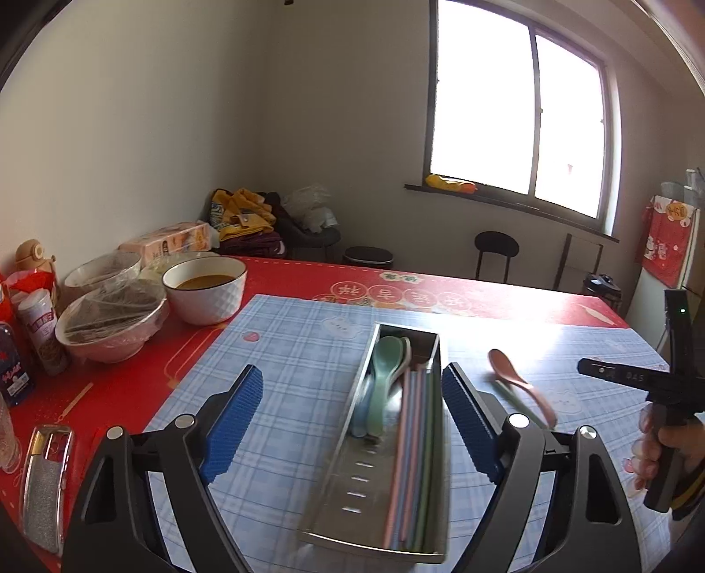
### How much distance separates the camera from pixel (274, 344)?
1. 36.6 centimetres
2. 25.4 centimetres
1.

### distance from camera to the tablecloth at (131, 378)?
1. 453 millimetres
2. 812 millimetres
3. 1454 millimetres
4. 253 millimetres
4.

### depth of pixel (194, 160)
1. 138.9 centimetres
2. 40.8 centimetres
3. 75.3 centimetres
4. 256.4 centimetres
3.

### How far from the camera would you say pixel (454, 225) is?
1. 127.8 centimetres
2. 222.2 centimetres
1.

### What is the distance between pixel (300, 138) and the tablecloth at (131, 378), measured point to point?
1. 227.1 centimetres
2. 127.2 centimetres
2.

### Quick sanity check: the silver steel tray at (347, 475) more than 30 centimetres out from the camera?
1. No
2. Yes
1.

